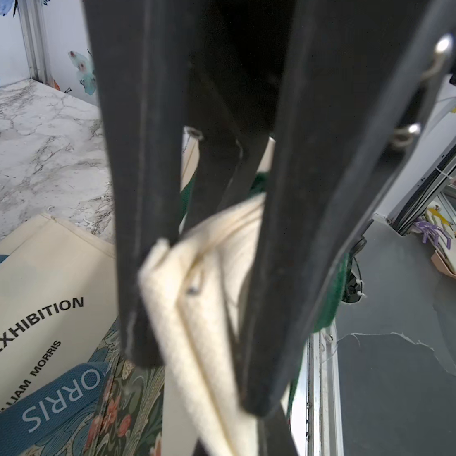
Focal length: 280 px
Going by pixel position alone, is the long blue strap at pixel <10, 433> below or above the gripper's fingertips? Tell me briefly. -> The long blue strap at pixel <10, 433> appears below the gripper's fingertips in the shot.
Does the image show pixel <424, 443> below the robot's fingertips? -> Yep.
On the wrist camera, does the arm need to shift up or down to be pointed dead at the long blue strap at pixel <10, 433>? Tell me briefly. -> It's down.
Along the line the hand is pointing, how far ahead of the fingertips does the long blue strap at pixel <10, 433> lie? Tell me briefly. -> I'd say 76mm.
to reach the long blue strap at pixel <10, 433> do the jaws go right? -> nope
